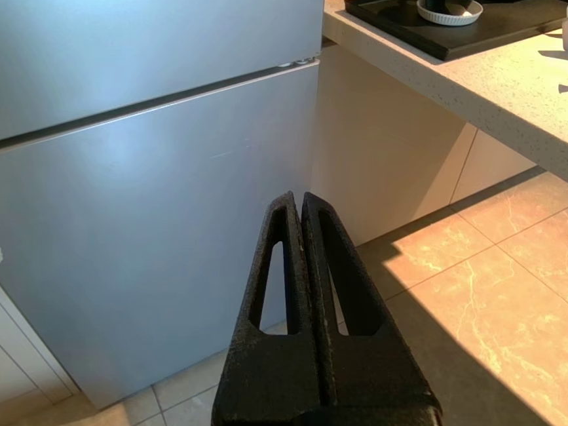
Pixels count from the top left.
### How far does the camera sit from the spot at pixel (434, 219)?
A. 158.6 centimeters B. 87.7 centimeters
A

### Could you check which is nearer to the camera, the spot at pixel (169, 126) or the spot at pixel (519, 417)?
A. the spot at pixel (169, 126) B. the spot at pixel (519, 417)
A

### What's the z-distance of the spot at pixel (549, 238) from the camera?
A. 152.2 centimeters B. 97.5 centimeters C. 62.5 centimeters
A

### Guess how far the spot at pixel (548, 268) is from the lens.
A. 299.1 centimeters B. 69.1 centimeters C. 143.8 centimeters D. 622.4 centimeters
C

